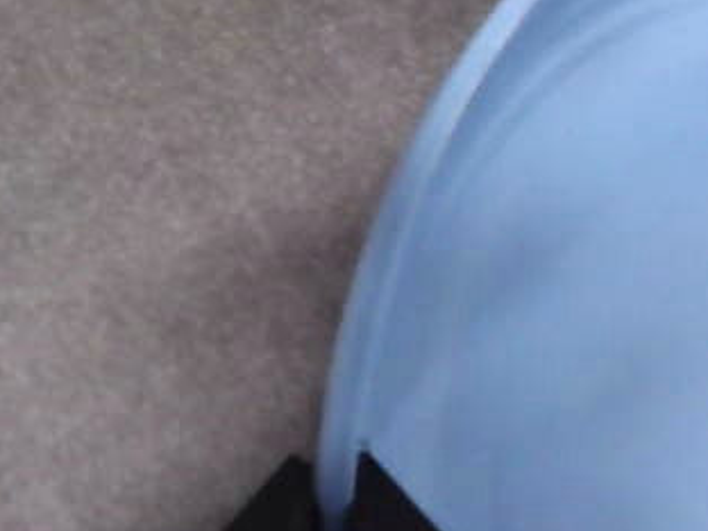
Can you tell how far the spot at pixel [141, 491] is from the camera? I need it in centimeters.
16.0 cm
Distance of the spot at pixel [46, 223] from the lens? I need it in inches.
6.3 in
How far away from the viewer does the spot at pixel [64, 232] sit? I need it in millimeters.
159 mm
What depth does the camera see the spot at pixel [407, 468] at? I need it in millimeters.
153 mm
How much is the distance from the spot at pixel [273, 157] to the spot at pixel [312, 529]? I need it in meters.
0.075 m
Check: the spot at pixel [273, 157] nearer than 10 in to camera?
yes
